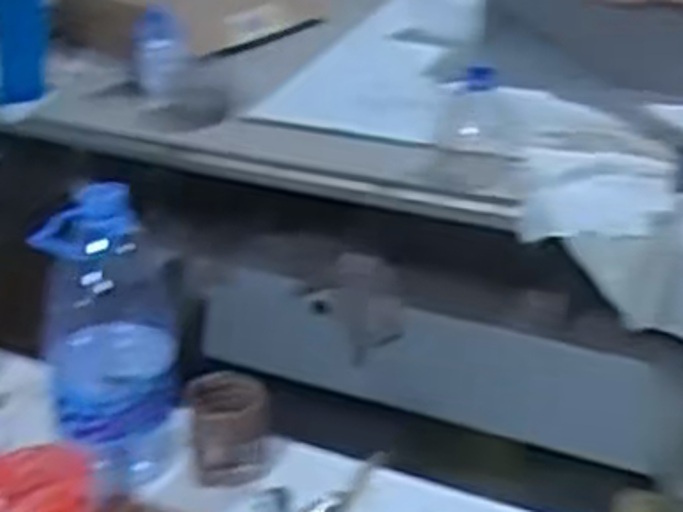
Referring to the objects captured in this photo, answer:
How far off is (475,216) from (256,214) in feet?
2.287

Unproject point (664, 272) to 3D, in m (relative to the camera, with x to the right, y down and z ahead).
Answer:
(0.347, 0.017, 1.375)

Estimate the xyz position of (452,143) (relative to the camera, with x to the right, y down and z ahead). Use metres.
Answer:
(0.140, -0.142, 1.581)

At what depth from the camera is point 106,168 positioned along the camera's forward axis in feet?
6.753

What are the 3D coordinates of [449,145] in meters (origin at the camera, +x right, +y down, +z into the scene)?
(0.136, -0.140, 1.583)

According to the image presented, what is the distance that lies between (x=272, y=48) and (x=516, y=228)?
0.666 meters

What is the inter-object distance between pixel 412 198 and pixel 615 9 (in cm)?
50.0

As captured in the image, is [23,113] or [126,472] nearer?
[126,472]

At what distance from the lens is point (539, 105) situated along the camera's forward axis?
5.626ft

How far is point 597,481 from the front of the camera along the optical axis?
2.274 meters

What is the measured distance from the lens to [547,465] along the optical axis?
2.291 meters

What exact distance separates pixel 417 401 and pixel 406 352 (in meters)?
0.119

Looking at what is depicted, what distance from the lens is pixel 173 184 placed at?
2129 mm

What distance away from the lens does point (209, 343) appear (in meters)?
2.183

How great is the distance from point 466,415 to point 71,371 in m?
1.240

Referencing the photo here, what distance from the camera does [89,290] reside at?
3.141 feet

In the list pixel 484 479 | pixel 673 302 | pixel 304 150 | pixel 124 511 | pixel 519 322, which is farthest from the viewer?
pixel 484 479

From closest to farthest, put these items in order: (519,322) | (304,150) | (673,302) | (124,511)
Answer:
(124,511), (673,302), (304,150), (519,322)

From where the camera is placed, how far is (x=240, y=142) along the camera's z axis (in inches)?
64.10

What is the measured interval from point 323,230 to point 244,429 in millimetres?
976

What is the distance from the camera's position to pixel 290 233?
2.002m

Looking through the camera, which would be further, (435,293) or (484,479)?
(484,479)

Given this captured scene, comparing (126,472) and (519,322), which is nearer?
(126,472)
